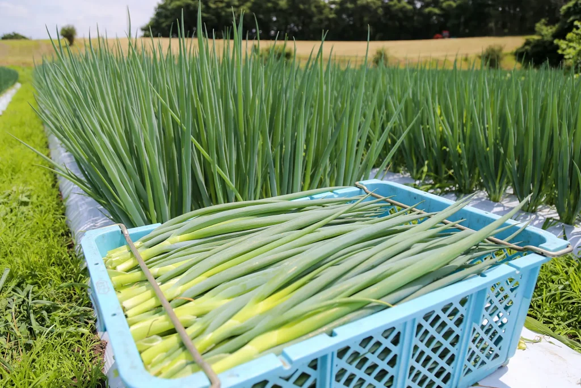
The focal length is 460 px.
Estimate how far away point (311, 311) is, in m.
0.46
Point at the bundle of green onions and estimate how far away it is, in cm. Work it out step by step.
Pixel: (286, 271)
Edge pixels: (123, 304), (518, 231)
Span in pixels = √((518 - 123)² + (304 - 231)²) = 402 px
Real span ≈ 45.5 cm
Distance = focal length × real span / span in pixels = 460 × 45.5 / 402 = 52.1 cm
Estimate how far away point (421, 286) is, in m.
0.52
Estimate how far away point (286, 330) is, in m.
0.45
